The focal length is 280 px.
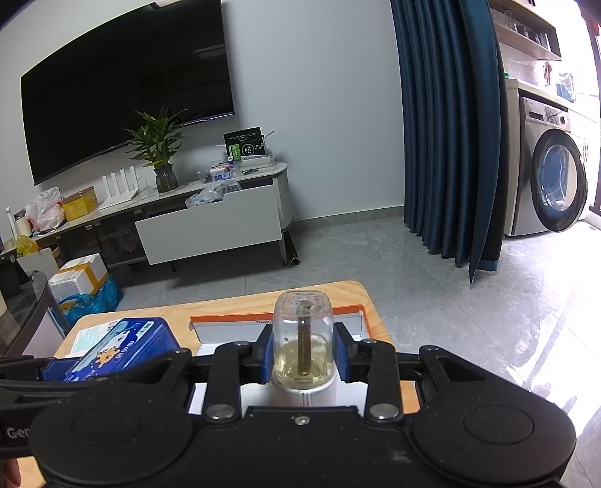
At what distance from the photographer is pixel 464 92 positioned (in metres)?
0.777

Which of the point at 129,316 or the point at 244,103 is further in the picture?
the point at 244,103

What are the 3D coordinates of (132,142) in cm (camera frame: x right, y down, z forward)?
(-83.1, -58.3, 107.6)

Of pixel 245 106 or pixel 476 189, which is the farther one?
pixel 245 106

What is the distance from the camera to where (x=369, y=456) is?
1.67 inches

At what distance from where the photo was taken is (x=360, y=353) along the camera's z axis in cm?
10.0

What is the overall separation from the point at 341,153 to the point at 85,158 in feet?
4.867

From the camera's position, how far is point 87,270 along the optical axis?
3.234 feet

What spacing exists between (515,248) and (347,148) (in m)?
1.097

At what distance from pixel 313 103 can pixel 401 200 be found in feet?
2.620

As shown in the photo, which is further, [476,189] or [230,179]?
[230,179]

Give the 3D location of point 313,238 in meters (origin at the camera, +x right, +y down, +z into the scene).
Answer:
(0.054, -0.135, 1.566)

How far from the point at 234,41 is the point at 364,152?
3.148 ft

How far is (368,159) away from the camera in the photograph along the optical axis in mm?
1497

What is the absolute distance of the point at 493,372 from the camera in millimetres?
639

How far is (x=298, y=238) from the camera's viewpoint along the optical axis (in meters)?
1.585

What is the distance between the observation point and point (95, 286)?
1.022 metres

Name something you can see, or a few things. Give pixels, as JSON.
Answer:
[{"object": "carton", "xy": [349, 319]}, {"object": "clear bottle", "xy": [304, 338]}]
